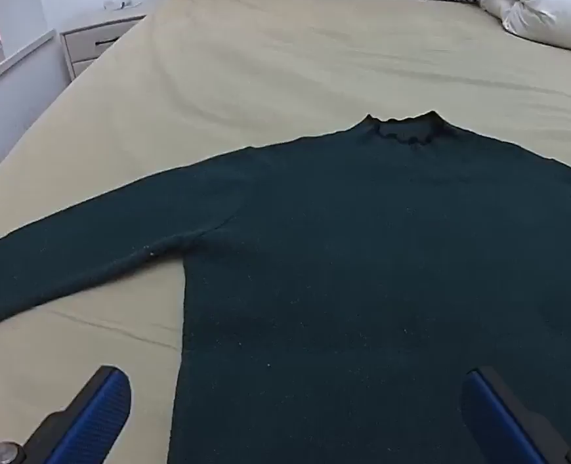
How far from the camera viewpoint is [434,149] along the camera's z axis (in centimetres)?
41.1

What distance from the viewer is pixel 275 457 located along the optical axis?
19.6cm

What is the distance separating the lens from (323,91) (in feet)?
1.81

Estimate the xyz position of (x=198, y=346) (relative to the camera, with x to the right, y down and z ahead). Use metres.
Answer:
(-0.058, 0.076, 0.256)

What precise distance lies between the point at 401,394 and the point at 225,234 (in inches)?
7.29

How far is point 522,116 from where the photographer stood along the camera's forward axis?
0.52 meters

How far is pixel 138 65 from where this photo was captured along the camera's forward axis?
0.68 meters

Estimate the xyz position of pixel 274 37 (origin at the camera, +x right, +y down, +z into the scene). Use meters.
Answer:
(-0.025, -0.399, 0.759)

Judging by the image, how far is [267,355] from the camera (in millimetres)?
246

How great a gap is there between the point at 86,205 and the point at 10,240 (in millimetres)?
87

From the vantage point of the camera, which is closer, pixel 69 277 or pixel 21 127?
pixel 69 277

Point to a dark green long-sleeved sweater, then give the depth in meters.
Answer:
[359,268], 0.294 meters

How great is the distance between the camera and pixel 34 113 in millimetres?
1371

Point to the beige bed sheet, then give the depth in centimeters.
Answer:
[294,61], 64.4 centimeters

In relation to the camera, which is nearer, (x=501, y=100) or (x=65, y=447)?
(x=65, y=447)

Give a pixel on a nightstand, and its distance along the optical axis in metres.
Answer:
(97,44), 1.477 metres

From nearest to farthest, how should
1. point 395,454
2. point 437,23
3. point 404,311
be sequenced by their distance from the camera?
point 395,454, point 404,311, point 437,23

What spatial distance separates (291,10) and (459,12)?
531 mm

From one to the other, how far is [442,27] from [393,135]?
2.115 ft

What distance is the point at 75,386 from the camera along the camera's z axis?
0.24m
